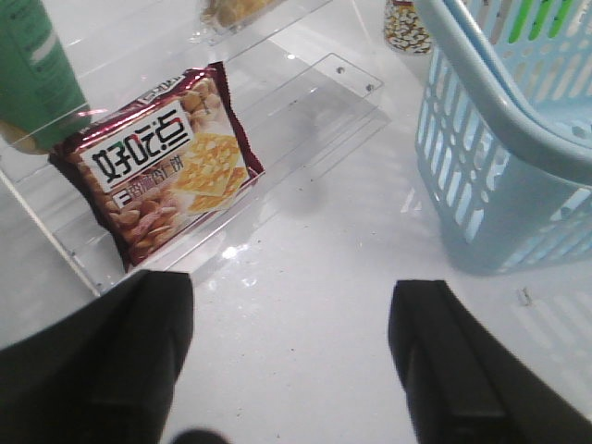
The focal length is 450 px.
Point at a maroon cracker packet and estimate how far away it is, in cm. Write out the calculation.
Location: (166, 171)
Edges: (92, 209), (236, 116)
Span in pixels = √((236 − 92)² + (209 − 116)²) = 171 px
Physical span ≈ 13.7 cm
Distance from the camera = focal length × physical span / span in pixels = 450 × 13.7 / 171 = 36.1 cm
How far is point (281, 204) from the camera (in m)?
0.435
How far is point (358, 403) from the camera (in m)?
0.329
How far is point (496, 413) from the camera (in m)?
0.070
